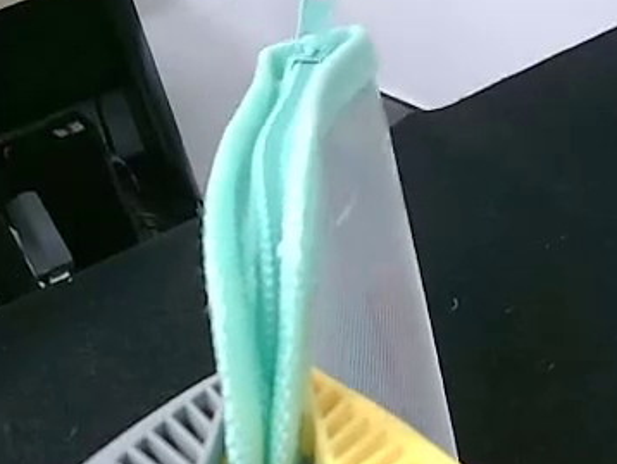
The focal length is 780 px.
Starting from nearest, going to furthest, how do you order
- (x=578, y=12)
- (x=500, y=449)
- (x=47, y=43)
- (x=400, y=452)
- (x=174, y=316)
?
(x=400, y=452) → (x=500, y=449) → (x=174, y=316) → (x=578, y=12) → (x=47, y=43)

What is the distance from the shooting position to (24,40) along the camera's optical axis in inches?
63.94

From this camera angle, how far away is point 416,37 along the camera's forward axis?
1393mm

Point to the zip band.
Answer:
(261, 283)

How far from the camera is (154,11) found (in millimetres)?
1818

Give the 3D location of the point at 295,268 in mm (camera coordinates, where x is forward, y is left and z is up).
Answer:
(121, 2, -6)

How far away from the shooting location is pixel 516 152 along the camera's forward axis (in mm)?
548

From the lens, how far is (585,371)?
372 millimetres

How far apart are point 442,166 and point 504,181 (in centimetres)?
5.0

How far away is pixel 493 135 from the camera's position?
573mm

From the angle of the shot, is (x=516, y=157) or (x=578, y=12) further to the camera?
(x=578, y=12)

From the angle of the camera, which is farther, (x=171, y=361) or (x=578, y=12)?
(x=578, y=12)

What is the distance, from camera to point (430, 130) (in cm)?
60.0

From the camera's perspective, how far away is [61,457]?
396mm

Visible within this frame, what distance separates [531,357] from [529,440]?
52 millimetres

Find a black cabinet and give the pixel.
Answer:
(64, 109)

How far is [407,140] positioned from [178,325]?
235 millimetres

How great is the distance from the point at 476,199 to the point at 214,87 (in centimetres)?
151.4

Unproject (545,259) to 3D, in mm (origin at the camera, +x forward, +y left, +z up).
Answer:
(446, -134, -16)
